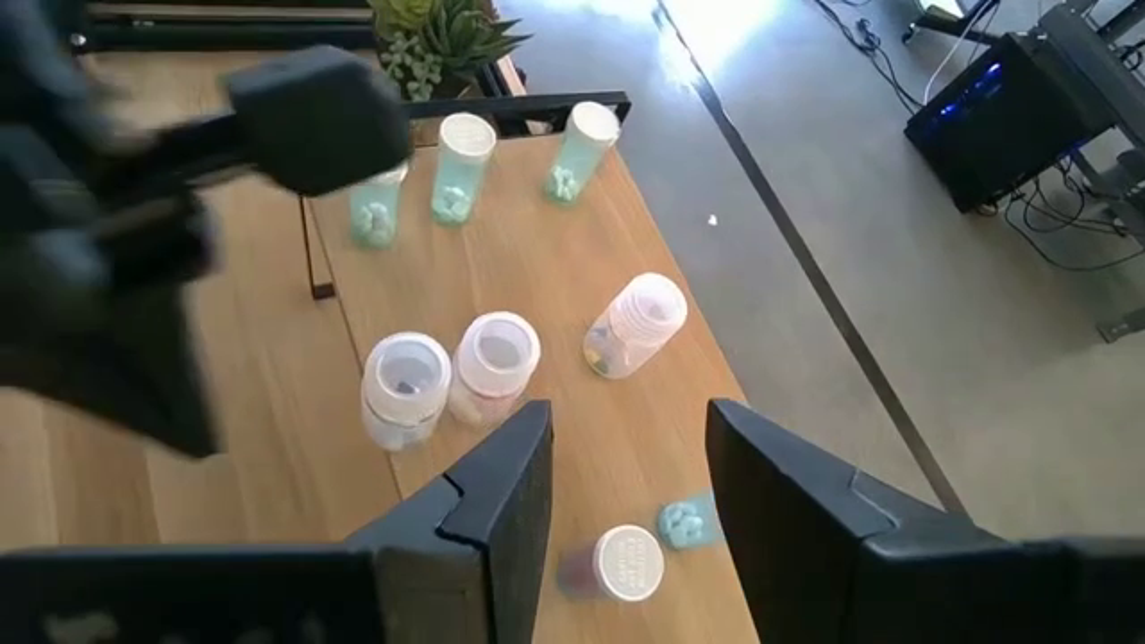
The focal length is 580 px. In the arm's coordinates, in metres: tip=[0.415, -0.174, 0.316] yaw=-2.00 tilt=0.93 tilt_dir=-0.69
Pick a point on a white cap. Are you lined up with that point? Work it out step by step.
White cap: pixel (627, 555)
Where the gripper would land if lowered vertically: (477, 557)
Error right in the image ≈ 0.045 m
Error up in the image ≈ -0.006 m
Image right, in the arm's axes = (cos(yaw), sin(yaw)) = (cos(-2.00), sin(-2.00)) = (-0.416, -0.909)
Image up, in the arm's axes = (-sin(yaw), cos(yaw)) = (0.909, -0.416)
Move = error right · image right + error up · image up = 0.045 · (-0.416, -0.909) + (-0.006) · (0.909, -0.416) = (-0.024, -0.038) m
Goal = tip + move = (0.415, -0.174) + (-0.024, -0.038) = (0.391, -0.212) m
Distance to move = √((-0.024)² + (-0.038)²) = 0.045 m
Lined up (within 0.02 m)? 0.045 ≥ 0.02, so no
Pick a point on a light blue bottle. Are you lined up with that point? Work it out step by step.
Light blue bottle: pixel (467, 136)
Where the gripper would land if lowered vertically: (477, 557)
Error right in the image ≈ -0.034 m
Error up in the image ≈ 0.175 m
Image right, in the arm's axes = (cos(yaw), sin(yaw)) = (cos(-2.00), sin(-2.00)) = (-0.416, -0.909)
Image up, in the arm's axes = (-sin(yaw), cos(yaw)) = (0.909, -0.416)
Move = error right · image right + error up · image up = -0.034 · (-0.416, -0.909) + 0.175 · (0.909, -0.416) = (0.173, -0.042) m
Goal = tip + move = (0.415, -0.174) + (0.173, -0.042) = (0.588, -0.216) m
Distance to move = √(0.173² + (-0.042)²) = 0.178 m
Lined up (within 0.02 m)? 0.178 ≥ 0.02, so no
